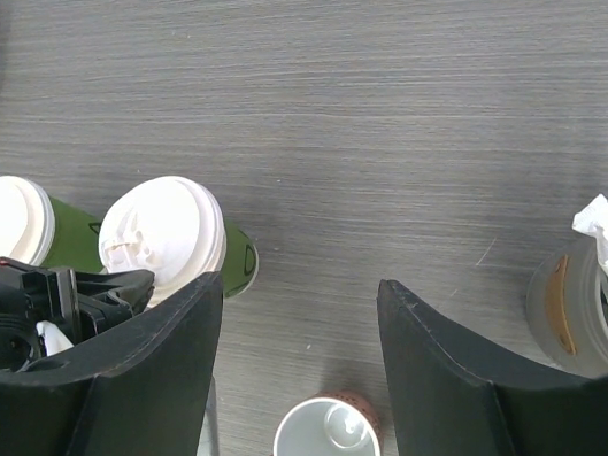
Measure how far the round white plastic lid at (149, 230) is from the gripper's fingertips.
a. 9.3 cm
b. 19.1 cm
b
